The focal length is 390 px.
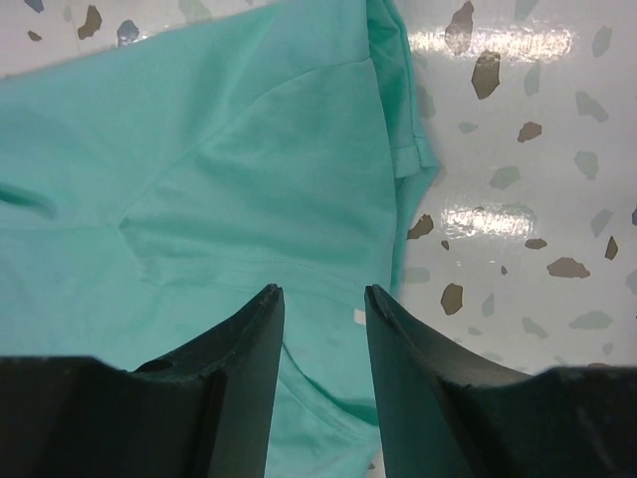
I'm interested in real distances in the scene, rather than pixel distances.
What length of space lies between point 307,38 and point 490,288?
6.41 inches

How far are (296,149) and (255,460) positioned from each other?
0.155 m

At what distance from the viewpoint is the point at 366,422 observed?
266 mm

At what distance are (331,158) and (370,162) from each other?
2.1 centimetres

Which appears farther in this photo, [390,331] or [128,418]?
[390,331]

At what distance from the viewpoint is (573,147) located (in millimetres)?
184

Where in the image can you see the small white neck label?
(358, 317)

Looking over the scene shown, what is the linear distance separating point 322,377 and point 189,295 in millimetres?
106

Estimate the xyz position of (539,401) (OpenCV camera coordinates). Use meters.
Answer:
(0.019, 0.014, 0.035)

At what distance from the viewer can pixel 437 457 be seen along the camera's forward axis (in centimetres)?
6.3

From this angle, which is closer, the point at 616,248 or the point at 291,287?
the point at 616,248

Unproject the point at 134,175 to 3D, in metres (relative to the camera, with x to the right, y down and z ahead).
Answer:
(-0.116, -0.042, 0.236)

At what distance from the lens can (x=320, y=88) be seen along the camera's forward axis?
195mm

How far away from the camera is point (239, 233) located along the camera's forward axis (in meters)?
0.236

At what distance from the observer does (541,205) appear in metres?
0.197

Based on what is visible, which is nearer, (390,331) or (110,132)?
(390,331)

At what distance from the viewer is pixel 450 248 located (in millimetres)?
214

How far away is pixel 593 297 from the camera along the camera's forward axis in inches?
8.22
